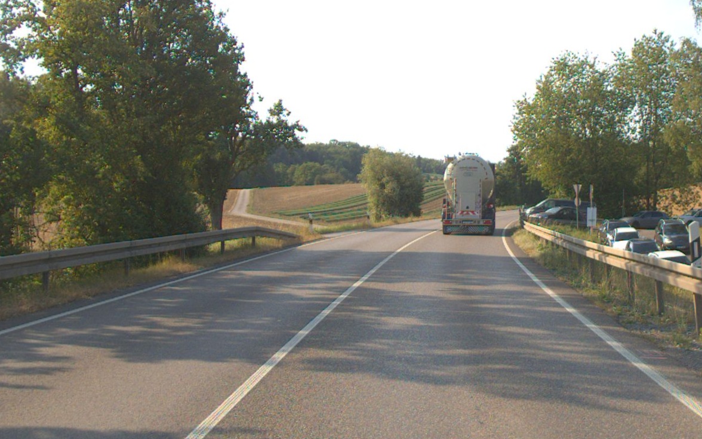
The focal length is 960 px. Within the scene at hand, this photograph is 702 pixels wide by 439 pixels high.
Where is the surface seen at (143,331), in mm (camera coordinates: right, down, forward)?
(-2453, 1269, 11763)

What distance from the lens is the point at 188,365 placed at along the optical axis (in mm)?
9294

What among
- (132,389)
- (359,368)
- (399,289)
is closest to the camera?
(132,389)

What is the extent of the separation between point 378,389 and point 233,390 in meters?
1.17

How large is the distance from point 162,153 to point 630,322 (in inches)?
807

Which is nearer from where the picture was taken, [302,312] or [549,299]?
[302,312]

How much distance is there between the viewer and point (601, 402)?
24.0ft

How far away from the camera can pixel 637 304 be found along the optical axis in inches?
558

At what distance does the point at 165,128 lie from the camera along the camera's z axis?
30077 mm

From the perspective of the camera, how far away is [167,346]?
10.6 meters

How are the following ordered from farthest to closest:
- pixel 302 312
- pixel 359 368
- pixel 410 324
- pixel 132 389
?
pixel 302 312
pixel 410 324
pixel 359 368
pixel 132 389

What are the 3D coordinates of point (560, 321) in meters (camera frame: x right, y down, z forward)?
(2.72, 1.26, 12.40)

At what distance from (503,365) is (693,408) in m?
2.23

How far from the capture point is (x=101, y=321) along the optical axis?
12879mm

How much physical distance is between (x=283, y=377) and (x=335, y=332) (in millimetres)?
2780

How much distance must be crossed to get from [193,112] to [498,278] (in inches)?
540

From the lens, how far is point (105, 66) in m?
26.9

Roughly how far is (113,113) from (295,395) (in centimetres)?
2290

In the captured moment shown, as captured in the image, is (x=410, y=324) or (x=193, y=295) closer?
(x=410, y=324)

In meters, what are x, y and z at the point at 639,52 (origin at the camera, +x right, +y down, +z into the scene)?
(23.69, -13.11, 77.30)

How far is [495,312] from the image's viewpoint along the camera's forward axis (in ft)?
43.4

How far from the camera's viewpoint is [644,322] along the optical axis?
1240 cm

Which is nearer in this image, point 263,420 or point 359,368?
point 263,420
